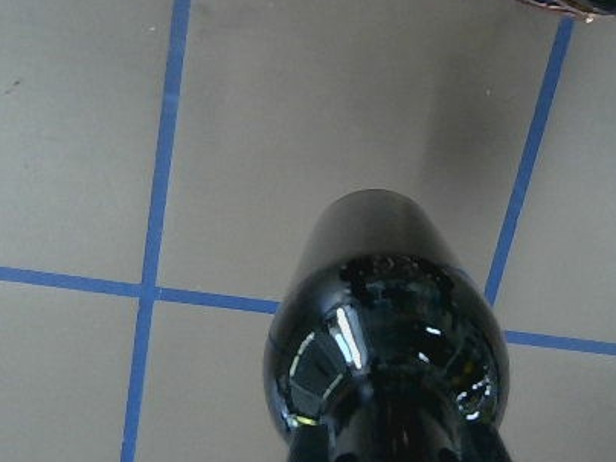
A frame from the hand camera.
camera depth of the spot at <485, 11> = 430 mm
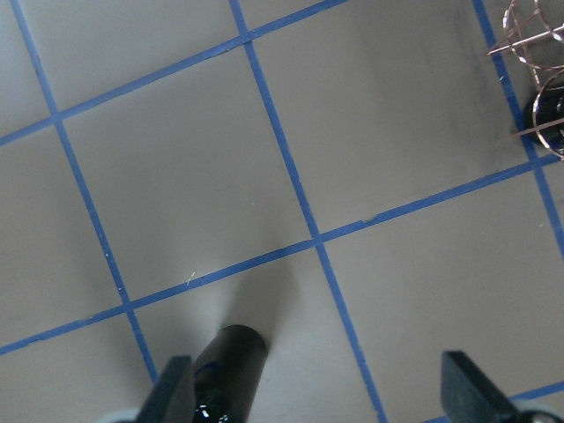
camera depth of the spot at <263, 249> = 465 mm
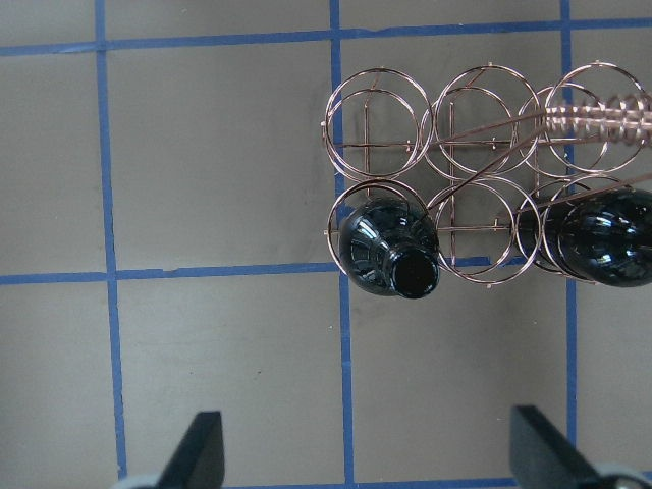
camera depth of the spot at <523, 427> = 136 mm
